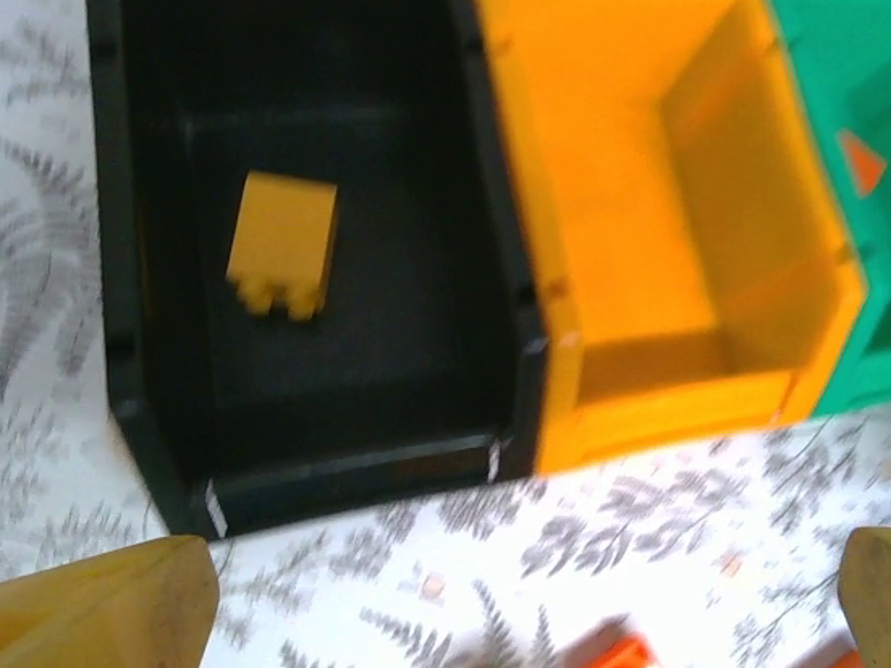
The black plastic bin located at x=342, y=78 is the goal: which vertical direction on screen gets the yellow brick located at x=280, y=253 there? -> up
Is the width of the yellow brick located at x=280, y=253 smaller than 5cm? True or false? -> true
